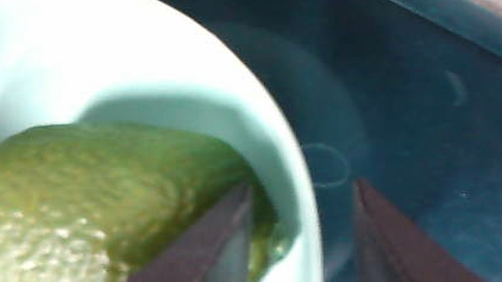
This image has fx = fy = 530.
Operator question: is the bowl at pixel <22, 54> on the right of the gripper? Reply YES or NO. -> NO
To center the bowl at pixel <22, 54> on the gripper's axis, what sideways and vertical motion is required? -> To center the bowl at pixel <22, 54> on the tool axis, the gripper moves 6.9 centimeters left and 2.8 centimeters up.
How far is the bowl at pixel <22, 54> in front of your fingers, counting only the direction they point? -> In the pointing direction, the distance still to close between the jaws and the bowl at pixel <22, 54> is 2.1 centimeters.
